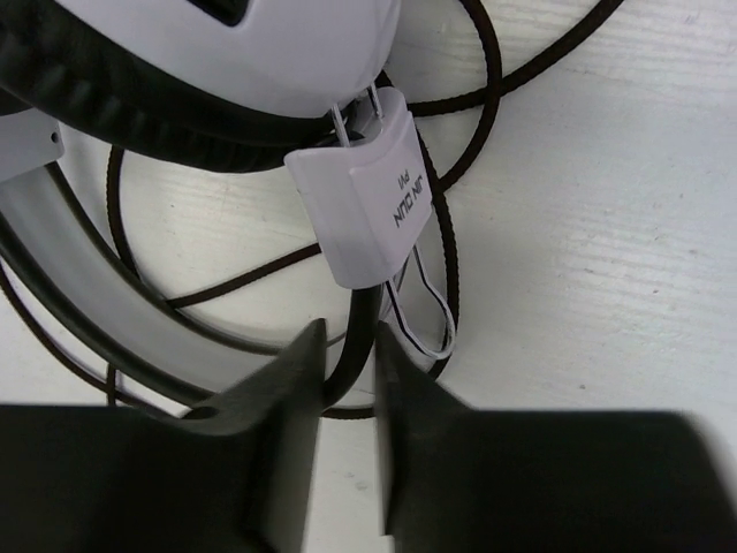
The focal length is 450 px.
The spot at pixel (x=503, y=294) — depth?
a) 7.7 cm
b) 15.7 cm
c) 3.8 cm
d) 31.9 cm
b
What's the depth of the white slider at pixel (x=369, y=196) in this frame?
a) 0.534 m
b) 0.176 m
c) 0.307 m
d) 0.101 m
d
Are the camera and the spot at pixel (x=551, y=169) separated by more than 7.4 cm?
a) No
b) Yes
b
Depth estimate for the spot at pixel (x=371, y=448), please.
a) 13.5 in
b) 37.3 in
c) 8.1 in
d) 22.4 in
c
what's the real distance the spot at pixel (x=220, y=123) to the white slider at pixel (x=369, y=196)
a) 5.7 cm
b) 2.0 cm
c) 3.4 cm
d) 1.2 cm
c
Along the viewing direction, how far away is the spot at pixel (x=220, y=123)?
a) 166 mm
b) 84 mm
b
